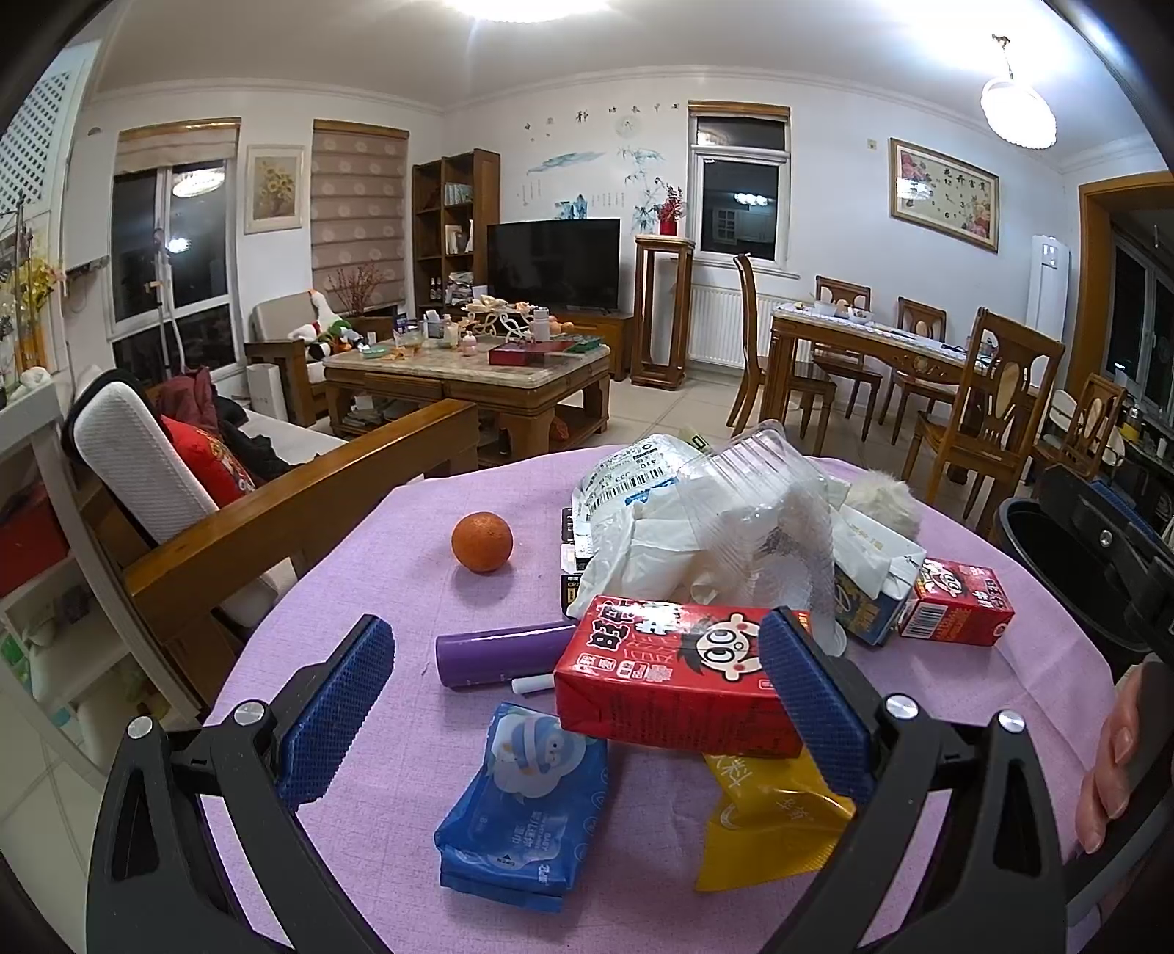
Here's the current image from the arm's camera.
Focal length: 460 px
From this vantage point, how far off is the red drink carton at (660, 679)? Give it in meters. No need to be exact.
0.13 meters

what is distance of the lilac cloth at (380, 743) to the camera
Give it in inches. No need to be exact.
7 inches

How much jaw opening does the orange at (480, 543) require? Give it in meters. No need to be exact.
0.04 meters

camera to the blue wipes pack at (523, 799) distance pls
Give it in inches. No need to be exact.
6 inches

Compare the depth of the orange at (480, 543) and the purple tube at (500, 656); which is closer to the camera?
the purple tube

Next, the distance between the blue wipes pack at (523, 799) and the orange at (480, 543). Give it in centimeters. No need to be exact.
16 centimeters

